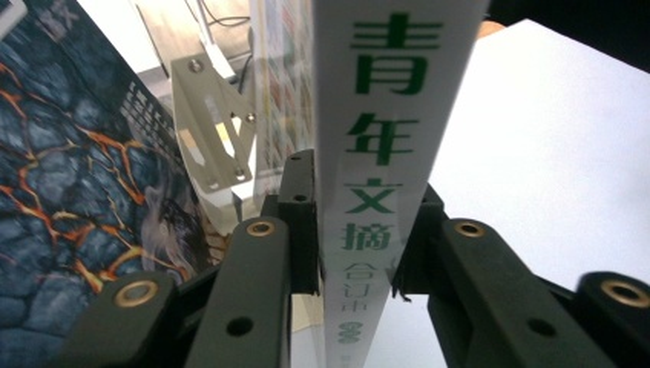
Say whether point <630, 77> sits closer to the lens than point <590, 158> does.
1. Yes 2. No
2.

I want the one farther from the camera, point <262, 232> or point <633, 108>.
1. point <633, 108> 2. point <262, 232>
1.

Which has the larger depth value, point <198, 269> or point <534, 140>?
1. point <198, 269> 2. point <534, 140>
2.

